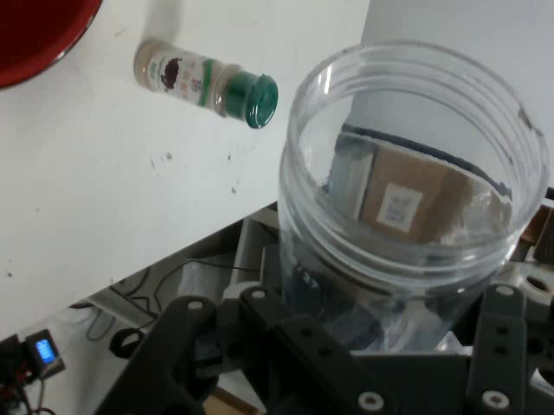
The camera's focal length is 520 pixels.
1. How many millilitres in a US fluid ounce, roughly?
One US fluid ounce is about 29.6 mL.
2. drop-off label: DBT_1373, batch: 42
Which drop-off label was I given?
DBT_1373
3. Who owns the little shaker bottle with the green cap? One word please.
Unknown
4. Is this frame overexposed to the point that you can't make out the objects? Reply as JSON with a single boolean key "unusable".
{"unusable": false}
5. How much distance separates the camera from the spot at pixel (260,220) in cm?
Approximately 125 centimeters
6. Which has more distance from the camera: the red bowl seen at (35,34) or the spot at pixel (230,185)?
The spot at pixel (230,185)
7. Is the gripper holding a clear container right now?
Yes, there's a clear open-topped jar between the black fingers.
